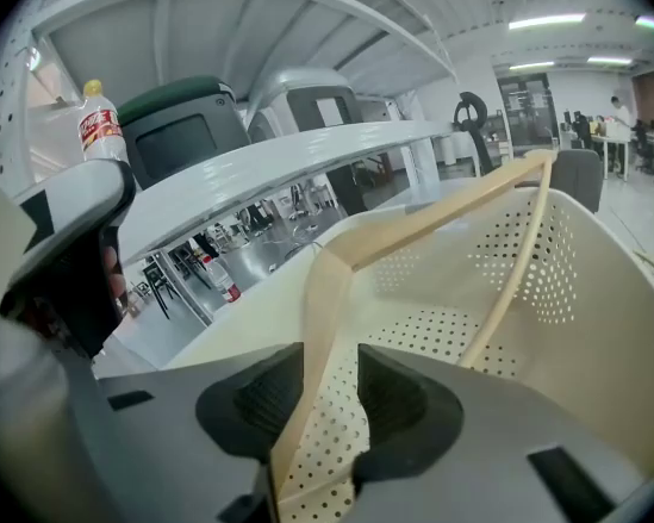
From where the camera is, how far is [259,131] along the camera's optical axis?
14.49 inches

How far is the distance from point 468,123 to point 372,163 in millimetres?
3886

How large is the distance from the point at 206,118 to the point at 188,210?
0.215 m

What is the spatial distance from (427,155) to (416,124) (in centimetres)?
135.0

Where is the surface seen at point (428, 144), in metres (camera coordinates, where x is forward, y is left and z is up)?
(1.330, -0.925, 1.072)

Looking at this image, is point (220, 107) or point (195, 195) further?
point (220, 107)

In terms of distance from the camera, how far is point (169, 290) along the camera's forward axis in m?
2.789

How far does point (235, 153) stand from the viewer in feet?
0.546

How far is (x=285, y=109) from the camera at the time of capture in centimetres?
33.4

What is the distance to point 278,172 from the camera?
7.78 inches

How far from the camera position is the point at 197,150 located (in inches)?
9.04

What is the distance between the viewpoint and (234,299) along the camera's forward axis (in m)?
0.631

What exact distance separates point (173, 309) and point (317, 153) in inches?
143.91

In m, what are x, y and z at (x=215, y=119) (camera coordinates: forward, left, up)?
(0.231, 0.195, 0.241)

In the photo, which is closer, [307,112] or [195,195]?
[195,195]

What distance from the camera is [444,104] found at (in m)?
2.755

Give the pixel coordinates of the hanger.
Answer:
[433,216]

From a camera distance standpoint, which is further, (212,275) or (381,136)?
(212,275)
